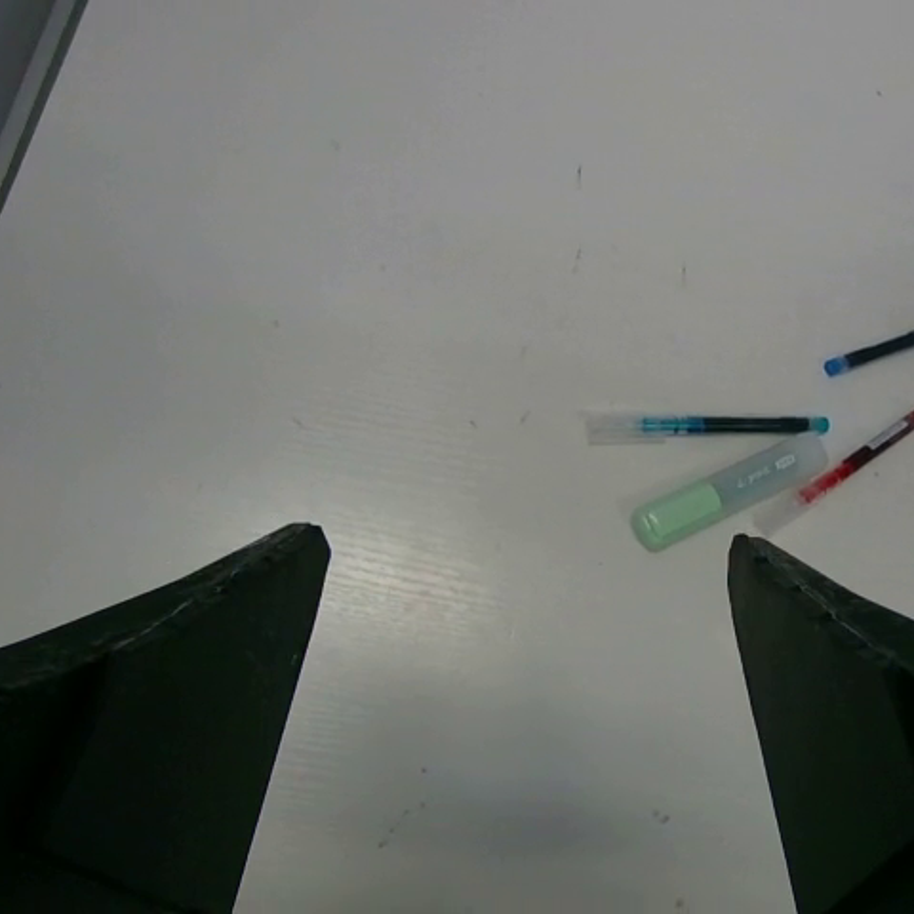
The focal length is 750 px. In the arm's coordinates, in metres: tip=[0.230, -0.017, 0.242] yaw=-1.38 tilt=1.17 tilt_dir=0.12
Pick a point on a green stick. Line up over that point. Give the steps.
Green stick: pixel (726, 496)
Spot straight below the gripper: (458, 625)
Gap right in the picture ≈ 0.138 m
Gap up in the picture ≈ 0.069 m
Picture right, in the arm's axes = (cos(yaw), sin(yaw)) = (cos(-1.38), sin(-1.38)) = (0.190, -0.982)
Picture up, in the arm's axes = (-sin(yaw), cos(yaw)) = (0.982, 0.190)
Move = gap right * picture right + gap up * picture up = 0.138 * (0.190, -0.982) + 0.069 * (0.982, 0.190) = (0.094, -0.122) m
New position = tip + move = (0.230, -0.017) + (0.094, -0.122) = (0.324, -0.139) m
Length of the move = sqrt(0.094^2 + (-0.122)^2) = 0.154 m
Lined up before the move (within 0.02 m)? 0.154 >= 0.02, so no
